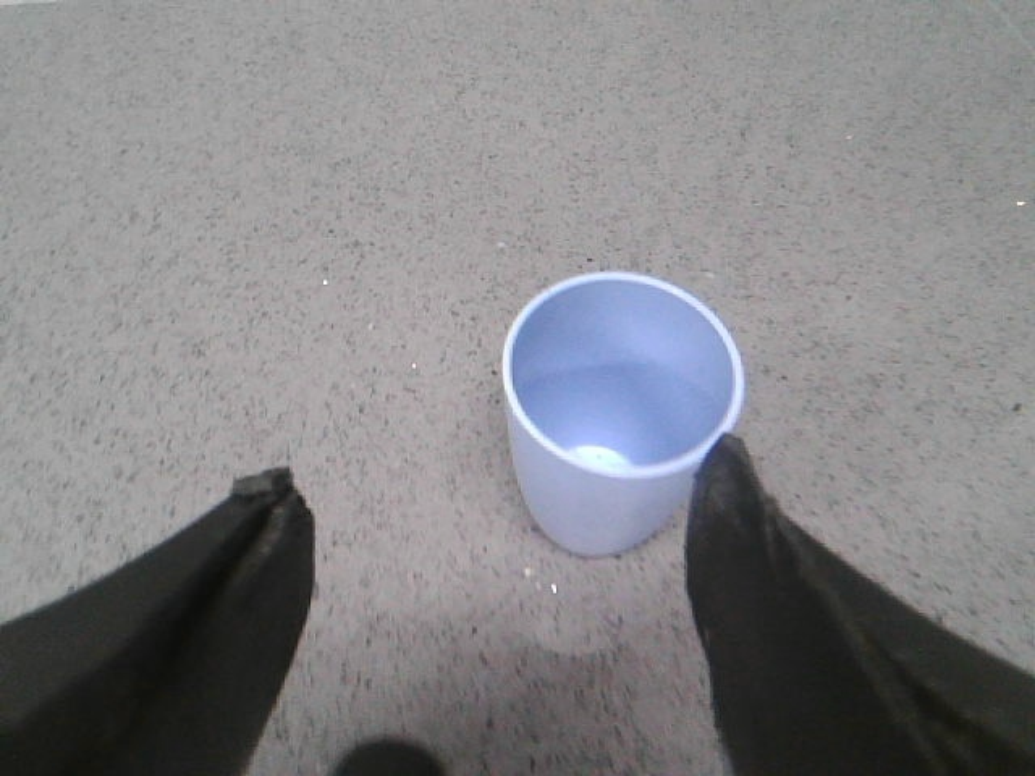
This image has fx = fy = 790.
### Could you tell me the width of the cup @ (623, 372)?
0.075 meters

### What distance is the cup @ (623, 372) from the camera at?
0.321 meters

